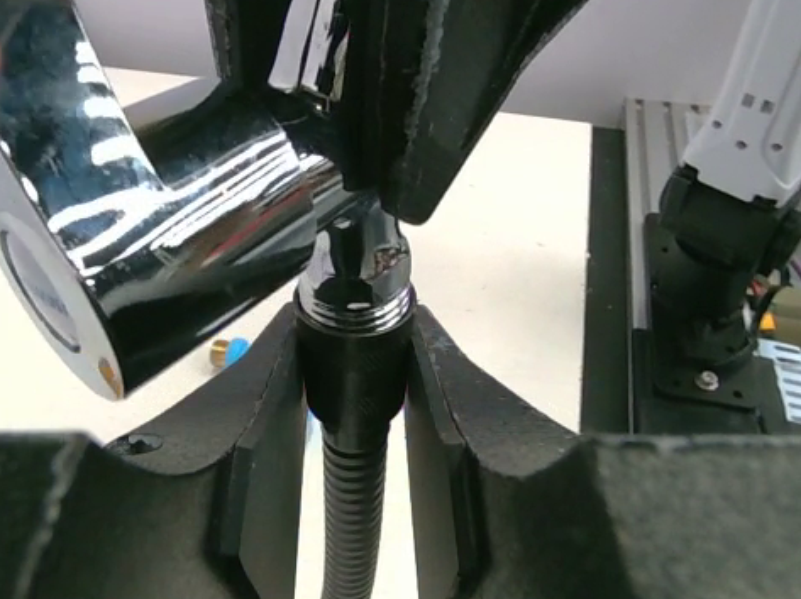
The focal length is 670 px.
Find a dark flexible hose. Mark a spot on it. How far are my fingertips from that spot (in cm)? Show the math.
Where the fingertips would meet: at (357, 318), depth ≈ 14.9 cm
Dark flexible hose: at (351, 478), depth ≈ 13.0 cm
Ahead = object depth - fingertip depth = 13.0 - 14.9 = -1.9 cm
Right of the fingertips ≈ -0.1 cm
Down from the fingertips ≈ 2.9 cm
Total distance = sqrt(ahead^2 + right^2 + down^2) = sqrt((-1.9)^2 + (-0.1)^2 + 2.9^2) = 3.5 cm
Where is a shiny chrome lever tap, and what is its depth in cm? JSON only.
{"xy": [132, 239], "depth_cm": 6.6}
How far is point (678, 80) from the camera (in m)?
0.732
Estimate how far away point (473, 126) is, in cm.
9.5
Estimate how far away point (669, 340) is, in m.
0.493
